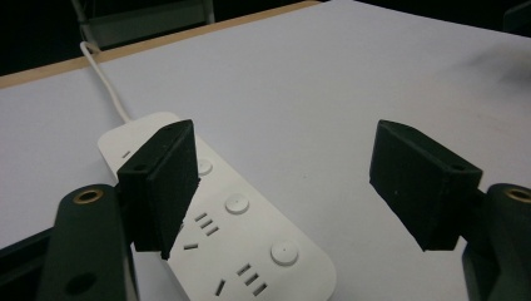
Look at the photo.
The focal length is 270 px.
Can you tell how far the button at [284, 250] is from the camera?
0.146m
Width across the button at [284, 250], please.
0.014m
